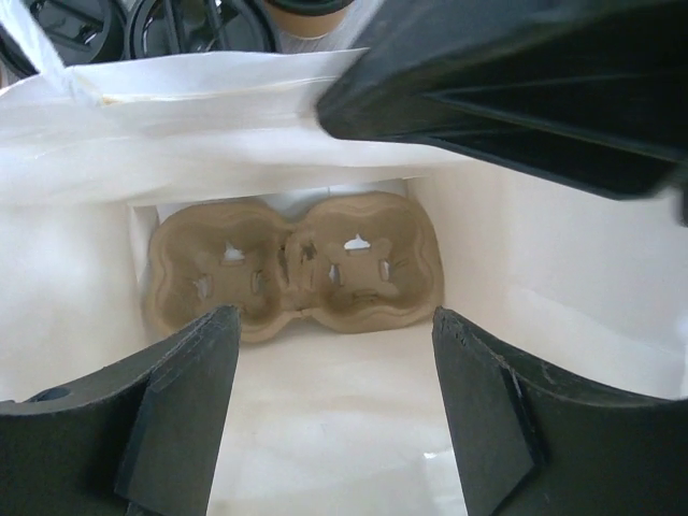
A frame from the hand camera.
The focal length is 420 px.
Operator: depth from camera for the spot at pixel 201,414
Round it.
Robot: approximately 11 centimetres
Operator: Give an estimate of the distance between the spot at pixel 458,111 and the moulded pulp cup carrier at 295,269. Round it.
Robot: approximately 23 centimetres
Operator: Please tell me whether the spot at pixel 497,94 or the moulded pulp cup carrier at 295,269 is farther from the camera.
Robot: the moulded pulp cup carrier at 295,269
Operator: The spot at pixel 583,94 is how far from the camera? Round it.
Robot: approximately 7 centimetres
